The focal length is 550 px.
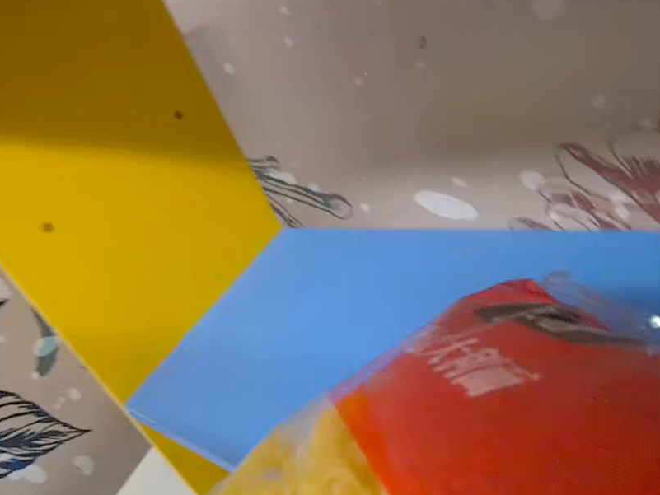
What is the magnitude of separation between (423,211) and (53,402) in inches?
17.47

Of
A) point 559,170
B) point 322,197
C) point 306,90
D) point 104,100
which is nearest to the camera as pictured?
point 104,100

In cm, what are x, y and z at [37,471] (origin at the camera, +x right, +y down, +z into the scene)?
(-30.8, 22.0, 52.8)

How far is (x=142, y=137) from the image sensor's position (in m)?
0.40

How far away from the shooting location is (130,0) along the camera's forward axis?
38.9 cm

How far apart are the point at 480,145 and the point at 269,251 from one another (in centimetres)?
22.4

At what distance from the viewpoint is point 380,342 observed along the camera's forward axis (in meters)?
0.33

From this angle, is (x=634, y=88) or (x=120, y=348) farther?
(x=634, y=88)

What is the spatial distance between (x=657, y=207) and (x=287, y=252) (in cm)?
31.2

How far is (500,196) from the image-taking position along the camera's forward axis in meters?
0.57

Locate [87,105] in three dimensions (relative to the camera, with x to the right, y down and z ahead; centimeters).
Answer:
(-16.4, -8.9, 36.6)

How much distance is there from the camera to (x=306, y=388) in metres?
0.32

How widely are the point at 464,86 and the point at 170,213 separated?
0.28 metres

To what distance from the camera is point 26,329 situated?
530 millimetres

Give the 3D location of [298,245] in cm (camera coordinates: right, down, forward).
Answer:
(-2.9, 0.0, 46.5)

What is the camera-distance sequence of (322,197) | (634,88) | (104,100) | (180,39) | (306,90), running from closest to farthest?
(104,100) → (180,39) → (634,88) → (306,90) → (322,197)

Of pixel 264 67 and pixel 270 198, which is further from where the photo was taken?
pixel 270 198

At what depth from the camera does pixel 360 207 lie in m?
0.67

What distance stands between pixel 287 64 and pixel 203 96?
0.19 metres

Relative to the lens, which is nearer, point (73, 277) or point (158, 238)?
point (73, 277)

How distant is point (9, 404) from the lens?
20.14 inches

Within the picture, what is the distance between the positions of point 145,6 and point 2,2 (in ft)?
0.32

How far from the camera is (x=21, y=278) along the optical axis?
33.1 cm
